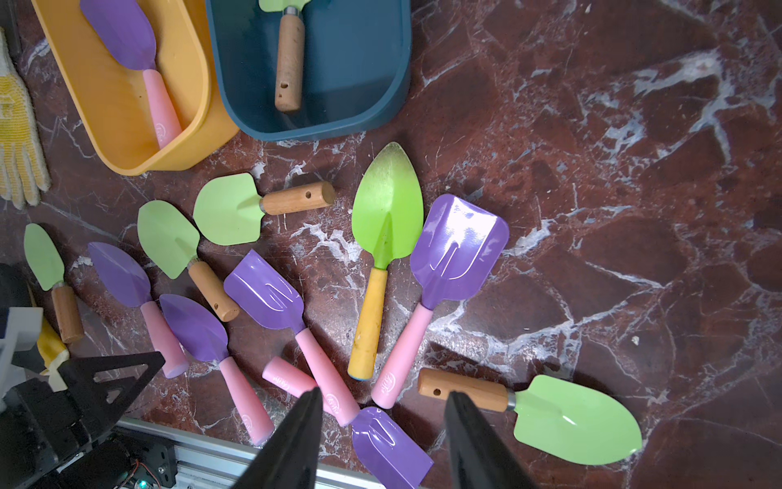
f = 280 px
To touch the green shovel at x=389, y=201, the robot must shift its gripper 5 mm to the right, 5 mm up and 196 mm forward.
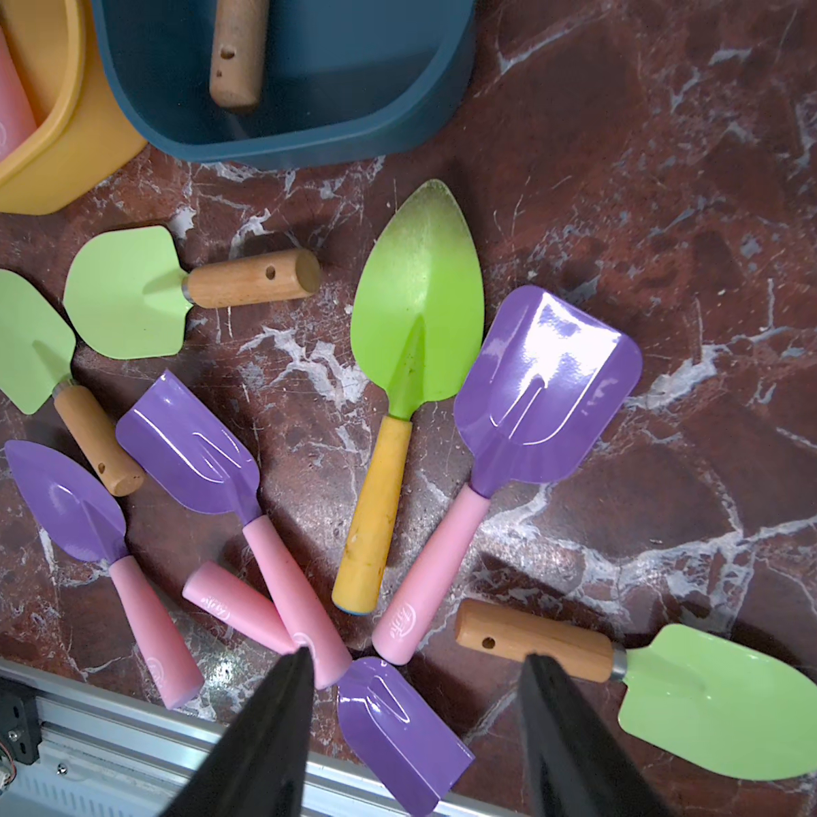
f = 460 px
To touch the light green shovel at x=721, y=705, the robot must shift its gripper 158 mm to the right, 145 mm down and 88 mm forward.
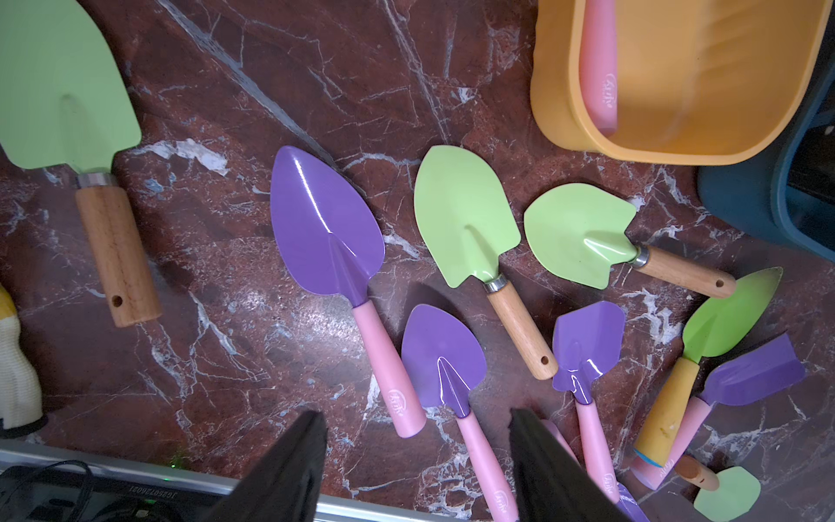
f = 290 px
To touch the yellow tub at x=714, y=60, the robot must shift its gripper 225 mm to the right, 114 mm up and 196 mm forward.
